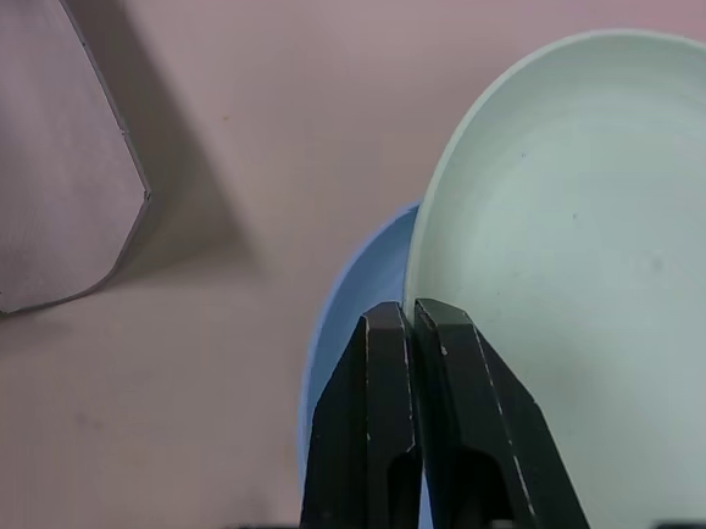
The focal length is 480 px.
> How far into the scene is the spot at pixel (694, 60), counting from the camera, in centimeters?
14.1 centimeters
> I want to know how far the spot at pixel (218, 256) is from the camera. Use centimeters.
16.9 centimeters
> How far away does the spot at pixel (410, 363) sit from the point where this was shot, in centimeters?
7.5 centimeters
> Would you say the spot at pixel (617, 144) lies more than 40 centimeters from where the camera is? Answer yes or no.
no
